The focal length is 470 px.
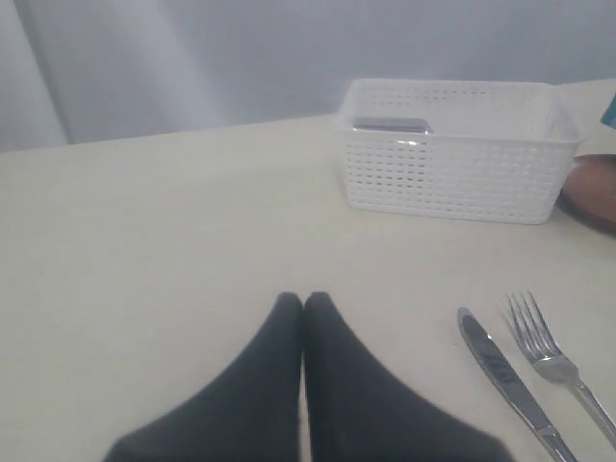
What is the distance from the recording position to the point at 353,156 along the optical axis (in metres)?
0.461

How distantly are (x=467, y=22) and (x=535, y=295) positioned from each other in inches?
29.13

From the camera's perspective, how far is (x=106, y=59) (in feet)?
2.691

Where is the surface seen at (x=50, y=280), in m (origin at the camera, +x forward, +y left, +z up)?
(0.413, 0.221, -0.061)

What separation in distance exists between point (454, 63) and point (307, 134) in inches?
19.82

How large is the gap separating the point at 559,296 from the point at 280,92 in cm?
69.1

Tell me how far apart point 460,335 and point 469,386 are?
1.71 inches

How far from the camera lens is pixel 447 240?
0.443 m

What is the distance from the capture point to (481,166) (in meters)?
0.433

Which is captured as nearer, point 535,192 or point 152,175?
point 535,192

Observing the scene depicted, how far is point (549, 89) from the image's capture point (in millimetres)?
519

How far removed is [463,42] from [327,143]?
1.717 ft

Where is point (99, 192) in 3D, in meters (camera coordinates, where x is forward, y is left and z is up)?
(0.537, 0.233, 0.019)

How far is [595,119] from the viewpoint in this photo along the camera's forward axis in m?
0.658

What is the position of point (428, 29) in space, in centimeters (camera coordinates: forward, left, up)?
(94.6, -24.2, 35.8)

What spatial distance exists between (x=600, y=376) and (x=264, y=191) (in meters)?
0.349

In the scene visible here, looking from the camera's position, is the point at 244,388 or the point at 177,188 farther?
the point at 177,188

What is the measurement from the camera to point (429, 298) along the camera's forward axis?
1.247ft

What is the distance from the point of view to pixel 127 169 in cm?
58.2

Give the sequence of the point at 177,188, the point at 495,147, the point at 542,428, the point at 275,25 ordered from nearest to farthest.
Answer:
the point at 542,428 → the point at 495,147 → the point at 177,188 → the point at 275,25

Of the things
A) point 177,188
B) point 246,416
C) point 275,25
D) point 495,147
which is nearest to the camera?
point 246,416

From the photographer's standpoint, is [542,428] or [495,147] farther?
[495,147]

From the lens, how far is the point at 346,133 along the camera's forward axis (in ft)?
1.471
